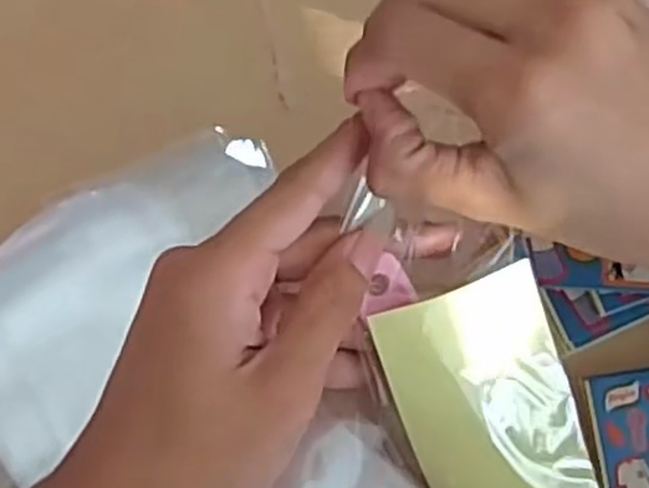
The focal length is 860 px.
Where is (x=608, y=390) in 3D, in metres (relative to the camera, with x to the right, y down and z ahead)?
(0.108, 0.055, 0.320)

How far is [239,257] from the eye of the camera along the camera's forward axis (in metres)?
0.252

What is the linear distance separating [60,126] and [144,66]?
4.5 cm

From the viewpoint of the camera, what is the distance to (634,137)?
0.219 m

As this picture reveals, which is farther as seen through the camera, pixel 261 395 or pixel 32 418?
pixel 32 418

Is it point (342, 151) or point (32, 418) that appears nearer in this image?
point (342, 151)

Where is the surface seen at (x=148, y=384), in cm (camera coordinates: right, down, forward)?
(-4.9, 3.9, 25.1)

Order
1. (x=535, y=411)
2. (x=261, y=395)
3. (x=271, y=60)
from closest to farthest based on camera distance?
(x=261, y=395)
(x=535, y=411)
(x=271, y=60)

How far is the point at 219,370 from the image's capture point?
0.246 m

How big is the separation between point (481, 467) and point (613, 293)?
0.286 feet

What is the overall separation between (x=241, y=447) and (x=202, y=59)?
0.652ft

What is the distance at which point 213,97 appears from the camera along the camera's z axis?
1.242ft

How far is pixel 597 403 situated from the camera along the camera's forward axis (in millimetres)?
318

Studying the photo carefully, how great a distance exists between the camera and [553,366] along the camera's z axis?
294 millimetres

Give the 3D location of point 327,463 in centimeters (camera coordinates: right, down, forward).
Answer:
(0.2, 7.3, 29.3)

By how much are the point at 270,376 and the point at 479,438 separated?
81 millimetres

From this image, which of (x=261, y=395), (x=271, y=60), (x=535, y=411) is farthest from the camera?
(x=271, y=60)

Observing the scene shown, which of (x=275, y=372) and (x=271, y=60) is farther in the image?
(x=271, y=60)

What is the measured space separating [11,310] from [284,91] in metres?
0.142

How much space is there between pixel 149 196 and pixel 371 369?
0.106 metres

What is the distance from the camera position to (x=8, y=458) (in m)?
0.300

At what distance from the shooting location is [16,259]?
311mm

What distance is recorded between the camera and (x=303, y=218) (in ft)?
0.855
